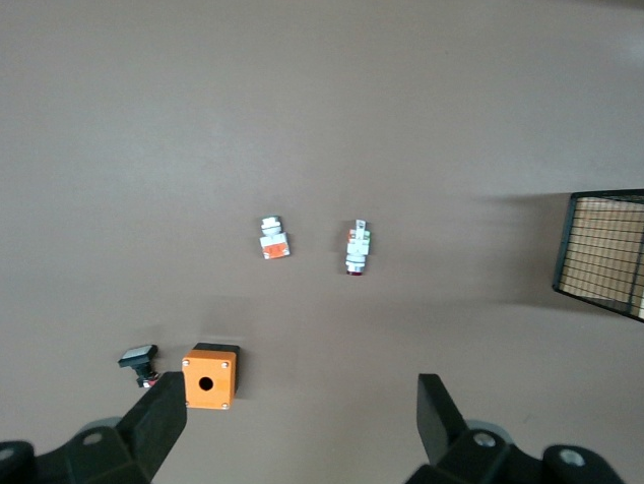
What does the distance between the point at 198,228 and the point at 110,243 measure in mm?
142

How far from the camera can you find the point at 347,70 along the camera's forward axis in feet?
1.941

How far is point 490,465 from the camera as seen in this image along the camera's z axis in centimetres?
9.3

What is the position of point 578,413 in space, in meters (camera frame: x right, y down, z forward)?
(0.427, 0.285, 0.641)

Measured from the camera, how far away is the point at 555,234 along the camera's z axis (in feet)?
2.015

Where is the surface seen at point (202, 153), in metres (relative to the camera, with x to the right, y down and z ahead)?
(-0.182, -0.136, 0.604)

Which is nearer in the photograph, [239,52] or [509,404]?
[239,52]

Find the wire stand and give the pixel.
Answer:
(606, 253)

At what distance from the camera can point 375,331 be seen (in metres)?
0.631

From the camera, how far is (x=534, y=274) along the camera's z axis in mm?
620

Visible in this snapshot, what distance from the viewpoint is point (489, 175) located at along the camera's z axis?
606 millimetres

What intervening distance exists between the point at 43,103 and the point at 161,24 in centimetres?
21.4

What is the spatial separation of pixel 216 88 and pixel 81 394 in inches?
21.10

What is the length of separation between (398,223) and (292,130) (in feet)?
0.711

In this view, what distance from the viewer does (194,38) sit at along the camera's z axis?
1.927 feet

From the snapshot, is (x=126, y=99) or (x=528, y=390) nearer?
(x=126, y=99)

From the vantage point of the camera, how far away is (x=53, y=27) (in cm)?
58.6
